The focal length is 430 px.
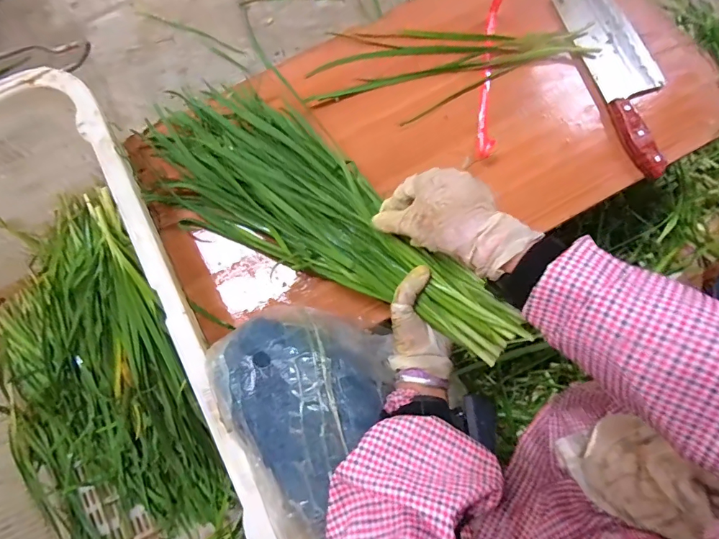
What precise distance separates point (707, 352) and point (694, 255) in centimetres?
53.5

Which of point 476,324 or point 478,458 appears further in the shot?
point 476,324

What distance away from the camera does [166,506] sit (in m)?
0.688

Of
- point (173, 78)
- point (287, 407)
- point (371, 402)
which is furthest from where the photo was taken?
point (173, 78)

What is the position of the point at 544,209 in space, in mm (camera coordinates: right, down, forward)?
(228, -74, 531)

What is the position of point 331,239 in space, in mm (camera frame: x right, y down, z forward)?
(-31, -33, 475)

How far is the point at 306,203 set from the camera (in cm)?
48.7

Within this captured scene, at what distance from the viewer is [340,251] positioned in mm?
470

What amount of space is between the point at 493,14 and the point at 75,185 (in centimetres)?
66.6

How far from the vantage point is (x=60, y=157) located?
605 millimetres

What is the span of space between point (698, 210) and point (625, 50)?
0.990 feet

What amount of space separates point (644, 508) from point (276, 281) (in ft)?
1.383

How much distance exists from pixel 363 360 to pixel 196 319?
214 millimetres

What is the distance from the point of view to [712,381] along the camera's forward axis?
0.878ft

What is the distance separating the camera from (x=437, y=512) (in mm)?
304

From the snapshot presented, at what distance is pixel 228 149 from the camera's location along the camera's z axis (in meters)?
0.515

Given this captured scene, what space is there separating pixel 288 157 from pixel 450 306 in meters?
0.257

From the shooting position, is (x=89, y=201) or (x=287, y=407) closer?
(x=287, y=407)

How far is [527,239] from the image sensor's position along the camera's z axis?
345 millimetres

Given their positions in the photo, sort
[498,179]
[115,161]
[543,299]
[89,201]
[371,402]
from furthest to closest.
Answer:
[89,201] > [498,179] > [115,161] > [371,402] > [543,299]

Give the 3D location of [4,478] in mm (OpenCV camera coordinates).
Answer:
(-544, 320, 657)

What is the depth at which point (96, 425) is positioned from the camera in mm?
673

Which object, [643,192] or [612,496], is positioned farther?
[643,192]
